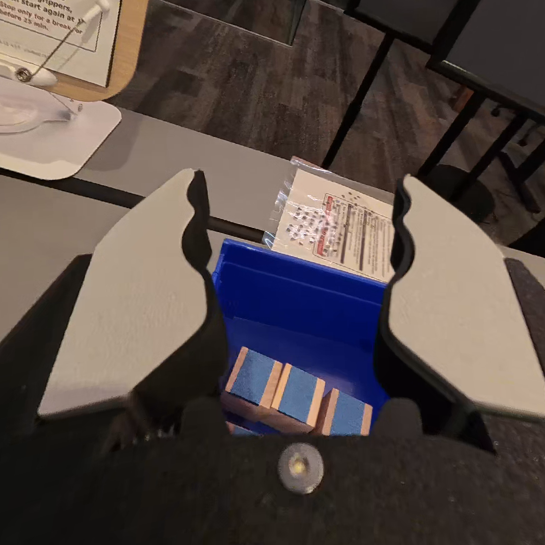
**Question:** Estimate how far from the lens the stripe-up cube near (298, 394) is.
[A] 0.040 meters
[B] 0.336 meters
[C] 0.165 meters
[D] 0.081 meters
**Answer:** [B] 0.336 meters

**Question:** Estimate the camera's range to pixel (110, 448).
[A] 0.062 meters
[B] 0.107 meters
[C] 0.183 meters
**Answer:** [A] 0.062 meters

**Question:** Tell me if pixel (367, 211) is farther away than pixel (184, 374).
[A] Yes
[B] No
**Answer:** [A] Yes

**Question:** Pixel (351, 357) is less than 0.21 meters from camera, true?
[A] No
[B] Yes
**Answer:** [A] No

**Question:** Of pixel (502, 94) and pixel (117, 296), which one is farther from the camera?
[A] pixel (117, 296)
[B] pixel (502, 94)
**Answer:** [B] pixel (502, 94)

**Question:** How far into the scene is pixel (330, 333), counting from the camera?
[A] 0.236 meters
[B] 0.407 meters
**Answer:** [B] 0.407 meters

